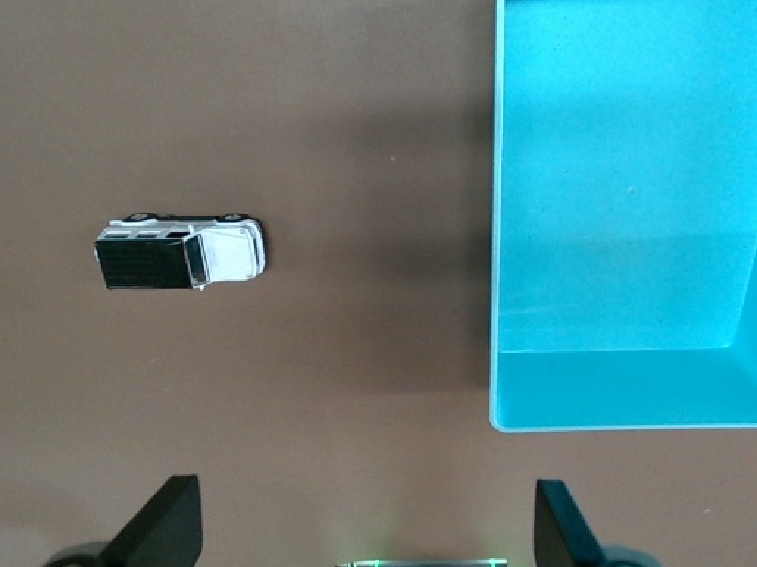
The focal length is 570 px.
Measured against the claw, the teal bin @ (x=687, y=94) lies right.
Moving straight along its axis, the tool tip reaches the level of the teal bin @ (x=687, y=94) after 28cm.
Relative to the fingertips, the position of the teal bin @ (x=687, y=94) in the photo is higher.
